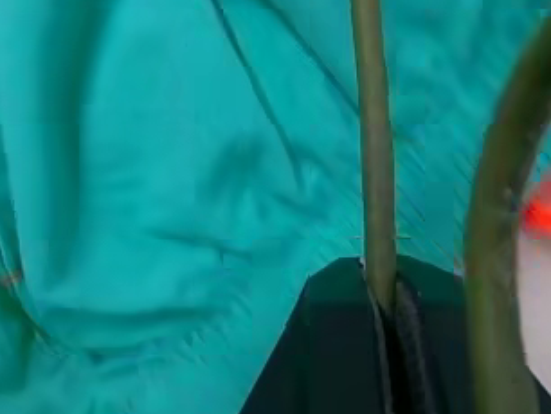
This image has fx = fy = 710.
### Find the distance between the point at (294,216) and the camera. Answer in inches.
5.1 in

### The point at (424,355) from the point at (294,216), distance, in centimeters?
6.4 cm

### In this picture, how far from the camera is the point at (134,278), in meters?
0.128 m

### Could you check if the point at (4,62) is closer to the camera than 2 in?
no

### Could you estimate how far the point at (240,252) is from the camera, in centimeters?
12.9 cm

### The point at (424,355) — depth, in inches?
2.7 in

